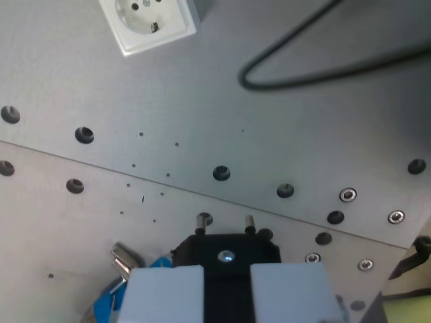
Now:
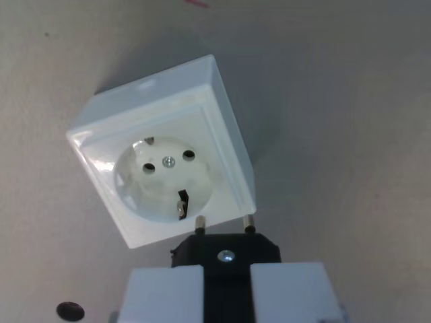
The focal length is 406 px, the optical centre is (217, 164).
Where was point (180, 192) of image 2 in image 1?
[153, 23]
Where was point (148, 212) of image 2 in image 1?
[134, 29]
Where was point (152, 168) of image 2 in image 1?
[137, 7]
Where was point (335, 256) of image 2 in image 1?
[256, 95]
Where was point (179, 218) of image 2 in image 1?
[152, 32]
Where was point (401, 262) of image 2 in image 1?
[298, 101]
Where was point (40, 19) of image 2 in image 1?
out of view
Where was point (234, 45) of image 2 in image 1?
out of view
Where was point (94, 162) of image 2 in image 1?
out of view
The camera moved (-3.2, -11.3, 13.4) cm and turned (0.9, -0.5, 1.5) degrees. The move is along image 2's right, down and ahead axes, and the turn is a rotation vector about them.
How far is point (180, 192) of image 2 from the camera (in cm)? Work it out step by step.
Same point in image 1: (153, 23)
Lens distortion: small
Corrected for the turn = (153, 23) rotated by (-0.9, 0.5, -1.5) degrees = (153, 32)
Parallax in y = 32 - 192 = -160 px
Pixels from centre = 32 - 164 = -132 px
Depth = (focal length * move down - pixels from centre * move ahead) / parallax = (406 * (-11.3) - (-132) * 13.4) / (-160) = (-4587.8 - (-1768.8)) / (-160) = -2819 / (-160) = 17.6 cm
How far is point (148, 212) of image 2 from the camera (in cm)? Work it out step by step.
Same point in image 1: (134, 29)
Lens distortion: small
Corrected for the turn = (134, 29) rotated by (-0.9, 0.5, -1.5) degrees = (135, 38)
Parallax in y = 38 - 212 = -174 px
Pixels from centre = 38 - 164 = -126 px
Depth = (focal length * move down - pixels from centre * move ahead) / parallax = (406 * (-11.3) - (-126) * 13.4) / (-174) = (-4587.8 - (-1688.4)) / (-174) = -2899.4 / (-174) = 16.7 cm
